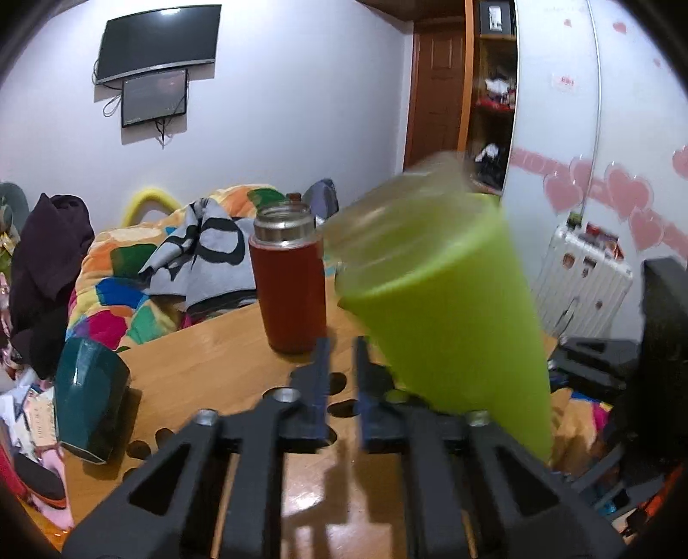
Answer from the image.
From where this photo was taken, how far away is the spot at (185, 244)? -> 48.0 cm.
How far is it from the spot at (337, 85) over to the spot at (419, 128)? -> 87.1 cm.
Find the depth of the spot at (337, 85). -> 162.4 cm.
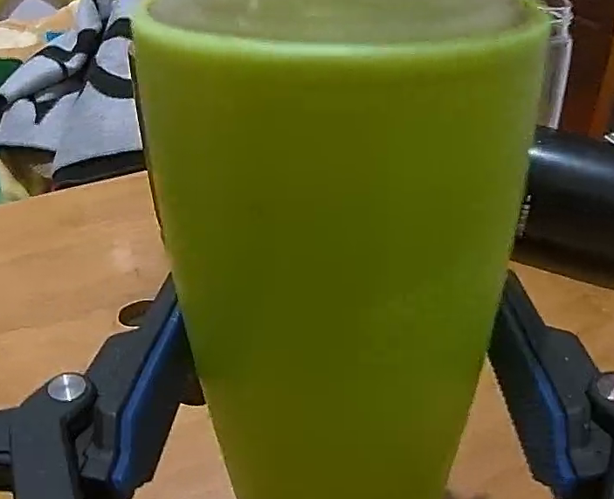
From where this photo was taken, how far away is the spot at (125, 476)? -> 7.0 cm.
How far is it from the spot at (333, 490) over to the spot at (580, 210)? -> 20.0 cm.
Find the depth of the spot at (580, 210). -> 23.9 cm.
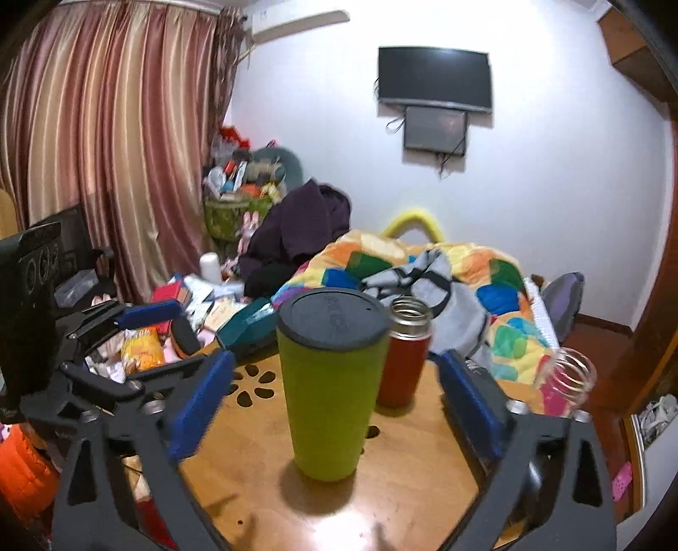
From where this photo was taken, how far away is the spot at (130, 349)? -> 56.3 cm.
How far is it from the spot at (204, 225) over to the spot at (196, 185)? -> 32.5 cm.
Find the depth of the spot at (447, 84). -> 114.7 cm.
